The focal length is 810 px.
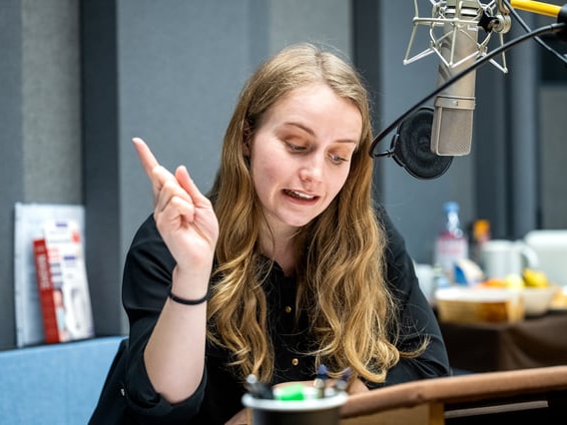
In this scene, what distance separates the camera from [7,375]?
5.02 ft

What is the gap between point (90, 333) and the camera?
2.12 meters

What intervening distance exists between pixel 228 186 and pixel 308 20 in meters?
2.11

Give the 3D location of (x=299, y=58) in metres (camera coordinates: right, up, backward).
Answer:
(0.03, 0.28, -1.45)

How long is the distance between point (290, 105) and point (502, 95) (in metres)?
3.57

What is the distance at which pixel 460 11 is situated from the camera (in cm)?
101

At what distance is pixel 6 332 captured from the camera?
6.32 feet

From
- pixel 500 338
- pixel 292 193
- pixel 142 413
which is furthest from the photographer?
pixel 500 338

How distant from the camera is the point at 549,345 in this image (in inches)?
110

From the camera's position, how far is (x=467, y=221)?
4.39m

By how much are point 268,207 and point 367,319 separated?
28 centimetres

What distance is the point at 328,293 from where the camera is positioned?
145cm

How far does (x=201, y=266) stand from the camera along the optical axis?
1016 mm

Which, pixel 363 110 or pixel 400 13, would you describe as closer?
pixel 363 110

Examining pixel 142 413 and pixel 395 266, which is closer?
pixel 142 413

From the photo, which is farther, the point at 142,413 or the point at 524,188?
the point at 524,188

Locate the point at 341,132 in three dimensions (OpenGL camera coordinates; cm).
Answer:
(10, 13, -133)

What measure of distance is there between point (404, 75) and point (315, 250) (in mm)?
2349

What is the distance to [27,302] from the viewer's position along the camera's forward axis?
1962mm

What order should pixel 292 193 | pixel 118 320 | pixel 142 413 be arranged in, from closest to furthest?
pixel 142 413
pixel 292 193
pixel 118 320

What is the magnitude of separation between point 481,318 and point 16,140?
5.27 feet

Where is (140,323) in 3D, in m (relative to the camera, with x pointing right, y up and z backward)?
(-0.22, -0.17, -1.23)

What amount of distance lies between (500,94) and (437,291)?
211 centimetres
